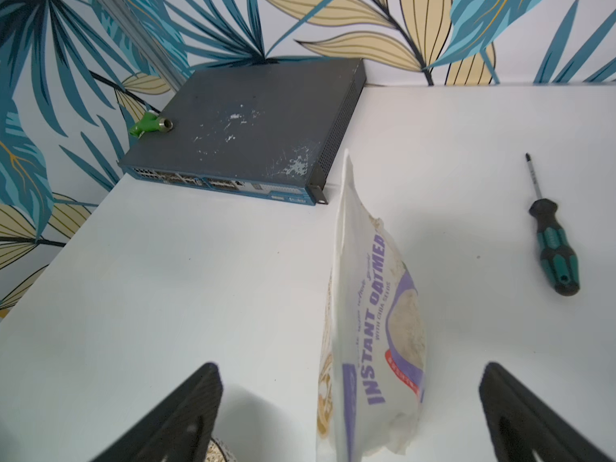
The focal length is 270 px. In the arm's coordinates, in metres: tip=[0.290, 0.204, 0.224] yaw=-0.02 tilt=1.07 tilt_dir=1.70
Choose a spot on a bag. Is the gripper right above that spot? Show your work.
Bag: pixel (373, 352)
Where the gripper would land: (375, 388)
Offset right in the image ≈ -0.001 m
Offset up in the image ≈ 0.017 m
Image right, in the arm's axes = (cos(yaw), sin(yaw)) = (cos(-0.02), sin(-0.02)) = (1.000, -0.020)
Image up, in the arm's axes = (-sin(yaw), cos(yaw)) = (0.020, 1.000)
Move = offset right × image right + offset up × image up = -0.001 × (1.000, -0.020) + 0.017 × (0.020, 1.000) = (-0.001, 0.017) m
New position = tip + move = (0.290, 0.204) + (-0.001, 0.017) = (0.289, 0.221) m
Distance to move = √((-0.001)² + 0.017²) = 0.017 m
Lined up (within 0.02 m)? 0.017 < 0.02, so yes
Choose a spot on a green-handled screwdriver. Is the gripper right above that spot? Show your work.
Green-handled screwdriver: pixel (558, 258)
Where the gripper would land: (375, 388)
Offset right in the image ≈ 0.166 m
Offset up in the image ≈ 0.112 m
Image right, in the arm's axes = (cos(yaw), sin(yaw)) = (cos(-0.02), sin(-0.02)) = (1.000, -0.020)
Image up, in the arm's axes = (-sin(yaw), cos(yaw)) = (0.020, 1.000)
Move = offset right × image right + offset up × image up = 0.166 × (1.000, -0.020) + 0.112 × (0.020, 1.000) = (0.168, 0.109) m
New position = tip + move = (0.290, 0.204) + (0.168, 0.109) = (0.458, 0.313) m
Distance to move = √(0.168² + 0.109²) = 0.200 m
Lined up (within 0.02 m)? 0.200 ≥ 0.02, so no
